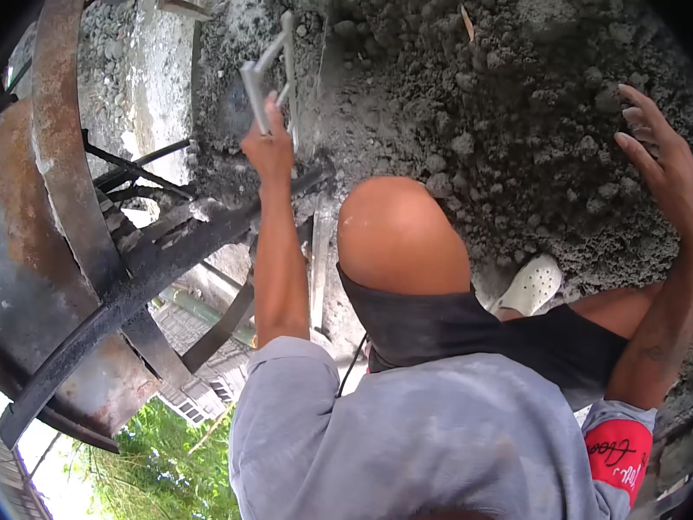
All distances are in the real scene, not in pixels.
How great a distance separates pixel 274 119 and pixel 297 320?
280 mm

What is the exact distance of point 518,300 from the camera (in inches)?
19.18

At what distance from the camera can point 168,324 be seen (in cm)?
145.3

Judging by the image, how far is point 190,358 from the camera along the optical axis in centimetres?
51.8

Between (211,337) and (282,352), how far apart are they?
404mm

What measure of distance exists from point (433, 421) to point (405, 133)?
53.0 cm

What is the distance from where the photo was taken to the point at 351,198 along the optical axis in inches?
8.91

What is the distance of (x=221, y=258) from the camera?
1.151m

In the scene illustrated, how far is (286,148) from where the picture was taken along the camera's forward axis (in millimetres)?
333

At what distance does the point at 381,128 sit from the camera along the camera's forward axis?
543mm

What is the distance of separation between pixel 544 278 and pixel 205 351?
0.788 metres

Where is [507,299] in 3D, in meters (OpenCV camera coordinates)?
(0.366, 0.086, 0.518)

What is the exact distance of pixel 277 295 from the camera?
1.164 ft

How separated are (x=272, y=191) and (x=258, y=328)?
19.7 cm

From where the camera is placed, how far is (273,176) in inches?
13.99

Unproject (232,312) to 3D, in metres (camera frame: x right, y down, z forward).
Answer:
(-0.292, 0.132, 0.632)

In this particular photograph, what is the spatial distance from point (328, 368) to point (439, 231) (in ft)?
0.606

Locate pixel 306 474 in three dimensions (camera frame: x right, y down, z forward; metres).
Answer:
(-0.028, 0.147, 0.138)
